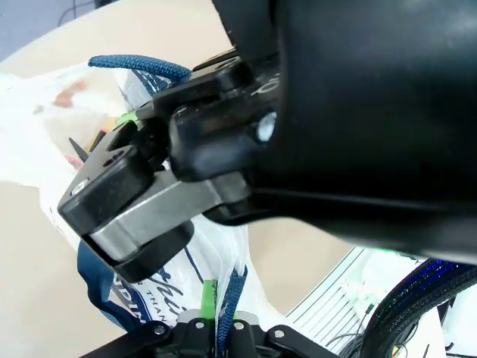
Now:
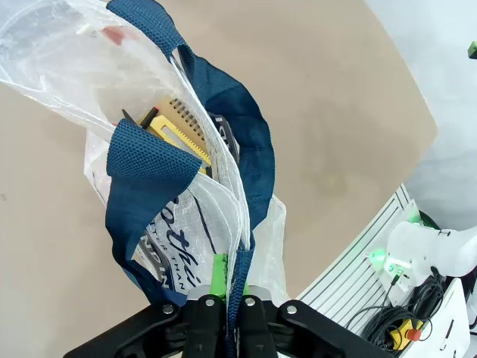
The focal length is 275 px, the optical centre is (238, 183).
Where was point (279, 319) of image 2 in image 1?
on the gripper
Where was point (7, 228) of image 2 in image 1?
out of view
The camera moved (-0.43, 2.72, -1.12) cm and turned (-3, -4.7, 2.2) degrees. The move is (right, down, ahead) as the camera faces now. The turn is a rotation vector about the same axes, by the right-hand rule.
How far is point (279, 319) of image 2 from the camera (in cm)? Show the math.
In image 1: it moves with the camera, so can't triangulate
Depth ≈ 9.6 cm
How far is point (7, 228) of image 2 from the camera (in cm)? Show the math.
In image 1: out of view, so can't triangulate
Depth ≈ 30.2 cm
